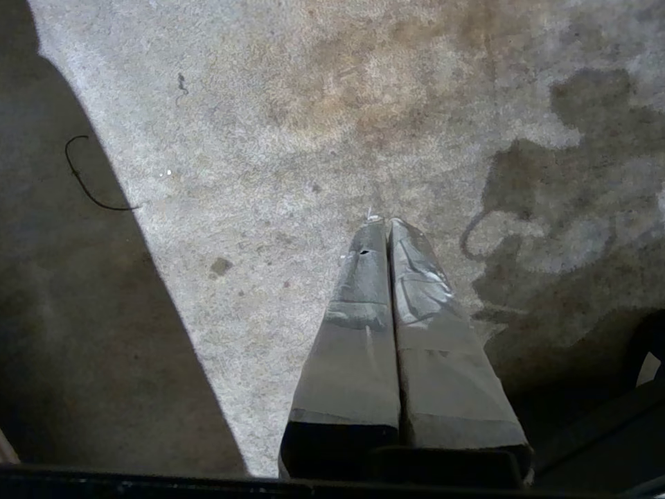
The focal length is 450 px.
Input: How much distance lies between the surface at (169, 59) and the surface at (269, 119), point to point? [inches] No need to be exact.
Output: About 4 inches.
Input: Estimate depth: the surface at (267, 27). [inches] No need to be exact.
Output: About 17 inches.
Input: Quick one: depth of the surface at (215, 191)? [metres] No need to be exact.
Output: About 0.48 metres.
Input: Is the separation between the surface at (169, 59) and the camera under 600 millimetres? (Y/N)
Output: Y.
